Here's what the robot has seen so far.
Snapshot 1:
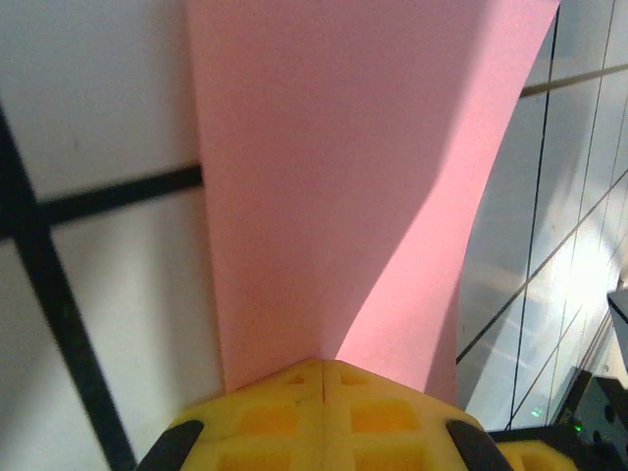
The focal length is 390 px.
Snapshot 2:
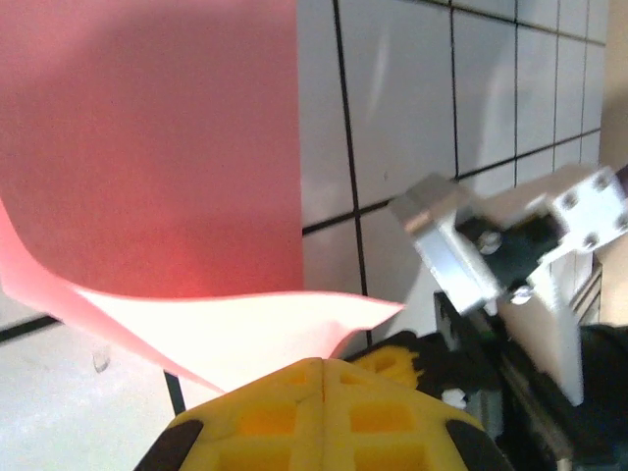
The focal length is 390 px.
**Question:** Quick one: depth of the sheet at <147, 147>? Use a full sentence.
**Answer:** The z-distance from the camera to the sheet at <147, 147> is 11.5 centimeters.

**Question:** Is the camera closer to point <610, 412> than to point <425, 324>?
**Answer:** yep

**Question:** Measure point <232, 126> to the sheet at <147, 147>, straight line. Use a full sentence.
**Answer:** The actual distance between point <232, 126> and the sheet at <147, 147> is close to 3.1 centimeters.

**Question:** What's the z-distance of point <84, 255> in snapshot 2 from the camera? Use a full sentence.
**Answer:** From the look of it, point <84, 255> in snapshot 2 is 10.7 centimeters from the camera.

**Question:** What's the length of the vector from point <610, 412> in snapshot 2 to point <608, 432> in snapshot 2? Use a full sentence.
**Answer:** The 3D distance between point <610, 412> in snapshot 2 and point <608, 432> in snapshot 2 comes to 0.7 centimeters.

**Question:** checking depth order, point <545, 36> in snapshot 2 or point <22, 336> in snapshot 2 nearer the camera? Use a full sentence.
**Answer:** Looking at point <545, 36> in snapshot 2 and point <22, 336> in snapshot 2, what sits nearer the lens is point <22, 336> in snapshot 2.

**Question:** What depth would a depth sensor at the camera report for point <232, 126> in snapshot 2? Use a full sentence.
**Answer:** The camera sees point <232, 126> in snapshot 2 at a depth of 13.4 centimeters.

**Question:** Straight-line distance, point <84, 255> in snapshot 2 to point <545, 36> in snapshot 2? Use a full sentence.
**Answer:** The distance from point <84, 255> in snapshot 2 to point <545, 36> in snapshot 2 is 38.8 centimeters.

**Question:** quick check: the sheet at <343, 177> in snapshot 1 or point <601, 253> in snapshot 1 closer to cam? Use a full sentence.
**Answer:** Between the sheet at <343, 177> in snapshot 1 and point <601, 253> in snapshot 1, the one that comes first in depth is the sheet at <343, 177> in snapshot 1.

